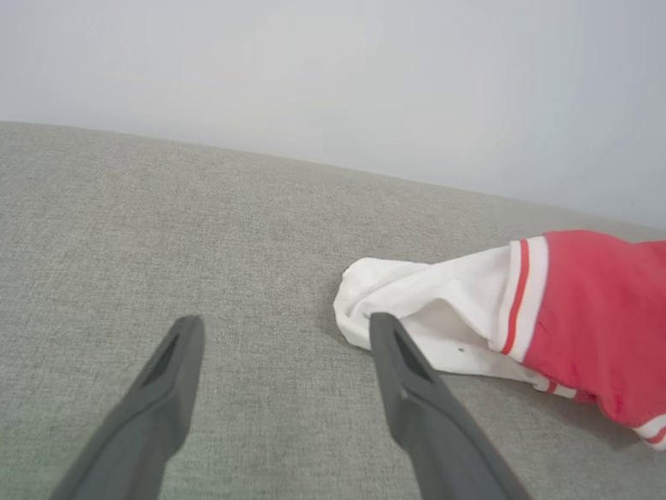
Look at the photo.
the surface at (544, 241) / the surface at (526, 125) distance ... 39.5 centimeters.
the surface at (298, 188) distance from the surface at (43, 56) ... 34.7 centimeters.
the surface at (526, 125) farther than the surface at (298, 188) by ... 22.9 centimeters.
the surface at (190, 281) z distance from camera ... 22.8 centimeters.
camera depth of the surface at (274, 297) ... 23.2 centimeters.
the surface at (43, 56) depth estimate ... 42.7 centimeters.
the surface at (443, 238) depth from viewpoint ... 32.1 centimeters.
the surface at (274, 297) → the surface at (190, 281) length ... 4.8 centimeters.
